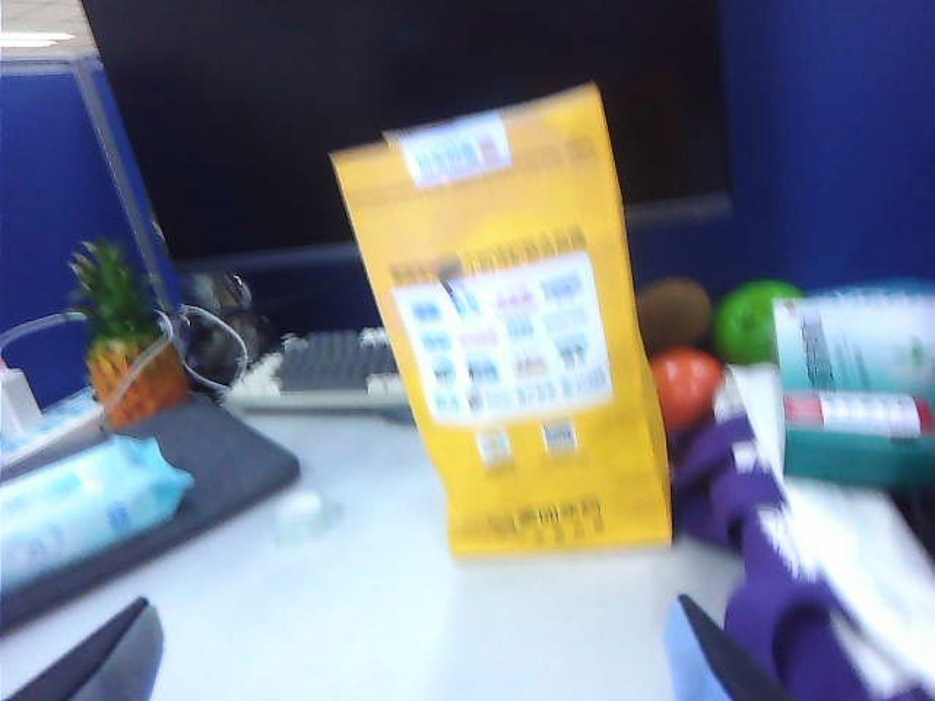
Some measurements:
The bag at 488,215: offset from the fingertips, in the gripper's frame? right 0.010m; down 0.043m; forward 0.278m
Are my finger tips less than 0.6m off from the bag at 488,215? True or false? true
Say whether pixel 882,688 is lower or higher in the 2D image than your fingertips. lower
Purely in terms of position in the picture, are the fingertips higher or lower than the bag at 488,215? lower
